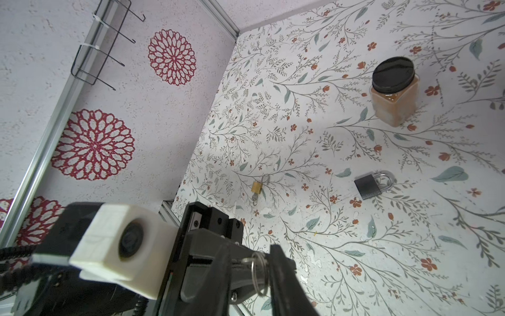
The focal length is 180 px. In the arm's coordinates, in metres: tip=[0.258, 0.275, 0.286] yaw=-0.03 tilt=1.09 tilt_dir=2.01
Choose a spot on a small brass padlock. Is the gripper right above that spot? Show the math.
Small brass padlock: at (257, 187)
Spot straight below the gripper: (360, 247)
Gap right in the image ≈ -0.190 m
Gap up in the image ≈ 0.121 m
Image right, in the arm's axes = (cos(yaw), sin(yaw)) = (cos(-0.03), sin(-0.03)) = (1.000, -0.030)
Image up, in the arm's axes = (-sin(yaw), cos(yaw)) = (0.030, 1.000)
Move = gap right · image right + gap up · image up = -0.190 · (1.000, -0.030) + 0.121 · (0.030, 1.000) = (-0.186, 0.127) m
New position = tip + move = (0.258, 0.275) + (-0.186, 0.127) = (0.072, 0.402) m
Distance to move = √((-0.186)² + 0.127²) = 0.225 m
Lined up (within 0.02 m)? 0.225 ≥ 0.02, so no
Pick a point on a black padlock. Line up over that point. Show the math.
Black padlock: at (368, 186)
Spot straight below the gripper: (360, 247)
Gap right in the image ≈ 0.036 m
Gap up in the image ≈ 0.083 m
Image right, in the arm's axes = (cos(yaw), sin(yaw)) = (cos(-0.03), sin(-0.03)) = (1.000, -0.030)
Image up, in the arm's axes = (-sin(yaw), cos(yaw)) = (0.030, 1.000)
Move = gap right · image right + gap up · image up = 0.036 · (1.000, -0.030) + 0.083 · (0.030, 1.000) = (0.038, 0.082) m
New position = tip + move = (0.258, 0.275) + (0.038, 0.082) = (0.296, 0.357) m
Distance to move = √(0.038² + 0.082²) = 0.090 m
Lined up to begin with (within 0.02 m)? 0.090 ≥ 0.02, so no
